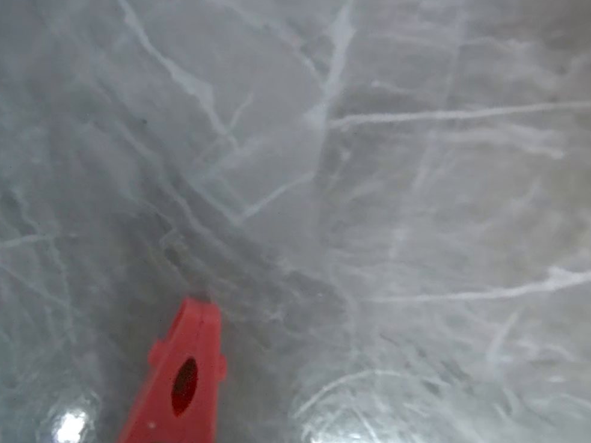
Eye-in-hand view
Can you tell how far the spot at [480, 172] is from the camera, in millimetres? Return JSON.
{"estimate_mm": 102}

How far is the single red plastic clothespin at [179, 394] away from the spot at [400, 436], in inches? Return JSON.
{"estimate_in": 2.2}

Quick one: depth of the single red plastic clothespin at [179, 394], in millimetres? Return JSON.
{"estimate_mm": 82}

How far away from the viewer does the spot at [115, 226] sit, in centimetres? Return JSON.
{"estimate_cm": 8.5}

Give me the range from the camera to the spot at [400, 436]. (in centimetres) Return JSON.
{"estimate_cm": 10.2}

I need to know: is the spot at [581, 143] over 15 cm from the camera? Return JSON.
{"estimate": false}

